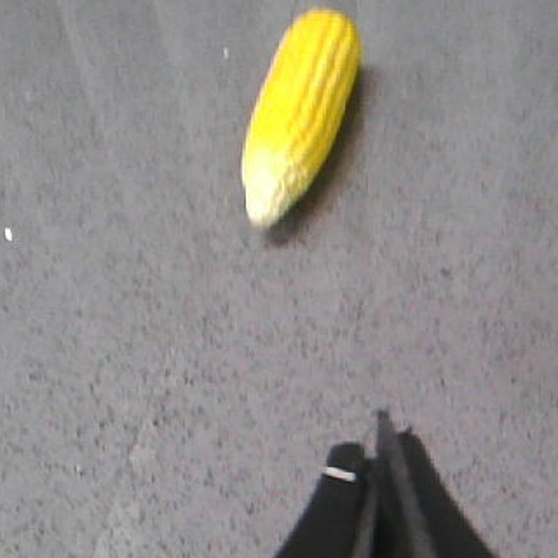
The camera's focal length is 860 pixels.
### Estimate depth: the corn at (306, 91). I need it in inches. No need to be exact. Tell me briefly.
Looks like 18 inches.

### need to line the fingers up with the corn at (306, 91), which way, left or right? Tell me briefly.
Left, as far as I can tell.

